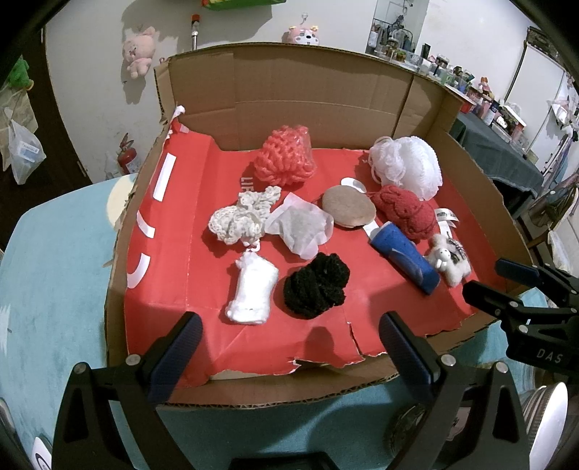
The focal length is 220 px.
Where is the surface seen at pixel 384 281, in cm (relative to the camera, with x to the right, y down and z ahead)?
(7.9, 2.5, 17.4)

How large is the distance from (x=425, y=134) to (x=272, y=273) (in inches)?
11.85

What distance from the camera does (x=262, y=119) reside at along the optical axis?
0.219 meters

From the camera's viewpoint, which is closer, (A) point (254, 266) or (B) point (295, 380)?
(B) point (295, 380)

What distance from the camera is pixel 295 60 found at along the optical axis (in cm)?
16.2

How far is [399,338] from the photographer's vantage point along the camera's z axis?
0.268 ft

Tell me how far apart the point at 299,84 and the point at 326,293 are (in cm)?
21.1

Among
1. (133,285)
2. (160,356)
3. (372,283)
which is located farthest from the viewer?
(372,283)

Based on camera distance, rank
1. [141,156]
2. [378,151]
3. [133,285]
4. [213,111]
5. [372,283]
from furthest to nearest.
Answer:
[141,156]
[378,151]
[213,111]
[372,283]
[133,285]

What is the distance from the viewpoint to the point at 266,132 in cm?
23.5

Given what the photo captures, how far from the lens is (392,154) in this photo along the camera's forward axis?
7.74 inches

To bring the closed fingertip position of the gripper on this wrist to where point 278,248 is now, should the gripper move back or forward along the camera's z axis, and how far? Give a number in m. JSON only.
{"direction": "forward", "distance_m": 0.051}

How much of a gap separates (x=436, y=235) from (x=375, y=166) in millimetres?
102

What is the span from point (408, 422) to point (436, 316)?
9.4 centimetres

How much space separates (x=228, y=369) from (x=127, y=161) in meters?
1.314

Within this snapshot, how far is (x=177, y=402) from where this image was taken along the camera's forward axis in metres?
0.085

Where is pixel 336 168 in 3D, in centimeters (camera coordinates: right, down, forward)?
(5.5, -9.8, 24.5)

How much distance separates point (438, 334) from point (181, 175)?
0.854 feet

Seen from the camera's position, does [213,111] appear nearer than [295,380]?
No

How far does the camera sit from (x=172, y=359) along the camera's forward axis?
73 millimetres

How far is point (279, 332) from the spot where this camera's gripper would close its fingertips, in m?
0.027

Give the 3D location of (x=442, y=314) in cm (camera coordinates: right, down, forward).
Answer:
(13.7, 5.7, 16.0)

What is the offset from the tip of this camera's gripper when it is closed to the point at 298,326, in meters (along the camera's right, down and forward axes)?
(0.006, 0.018, 0.018)

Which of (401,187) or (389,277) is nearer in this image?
(389,277)

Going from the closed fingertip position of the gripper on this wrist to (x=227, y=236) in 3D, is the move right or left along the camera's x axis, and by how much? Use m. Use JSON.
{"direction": "left", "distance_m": 0.043}

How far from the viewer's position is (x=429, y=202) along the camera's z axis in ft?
0.791

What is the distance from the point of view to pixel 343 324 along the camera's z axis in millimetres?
151
